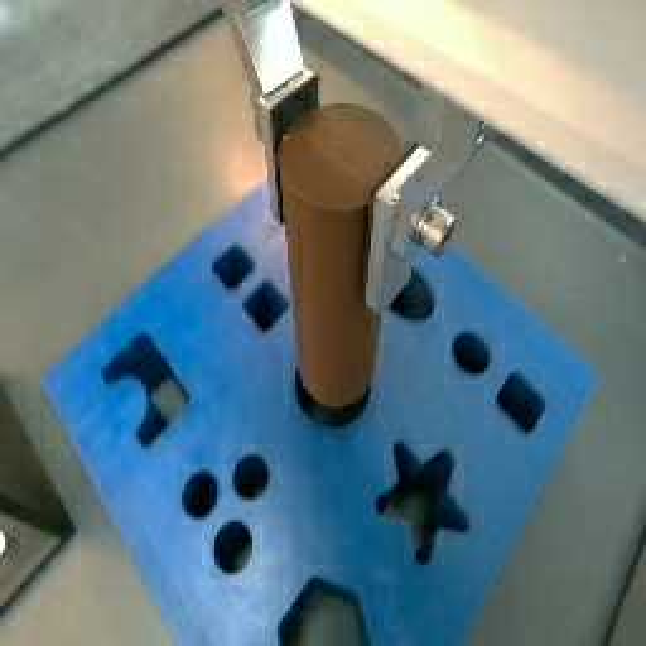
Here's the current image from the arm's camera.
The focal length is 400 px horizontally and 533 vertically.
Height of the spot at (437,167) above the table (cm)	18.1
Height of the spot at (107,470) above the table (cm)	5.2
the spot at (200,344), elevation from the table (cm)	5.2
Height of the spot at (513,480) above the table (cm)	5.0
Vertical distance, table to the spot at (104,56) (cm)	1.9
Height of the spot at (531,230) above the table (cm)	0.0
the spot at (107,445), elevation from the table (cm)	5.2
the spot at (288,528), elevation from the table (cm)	5.1
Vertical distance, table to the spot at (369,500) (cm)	5.1
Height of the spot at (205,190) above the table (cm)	0.0
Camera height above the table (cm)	25.5
